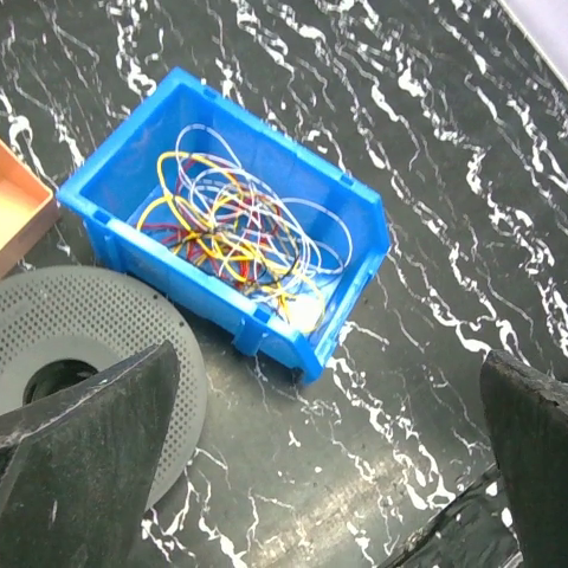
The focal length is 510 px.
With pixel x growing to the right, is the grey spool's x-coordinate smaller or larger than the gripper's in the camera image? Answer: smaller
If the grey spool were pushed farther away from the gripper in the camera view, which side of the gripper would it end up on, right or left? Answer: left
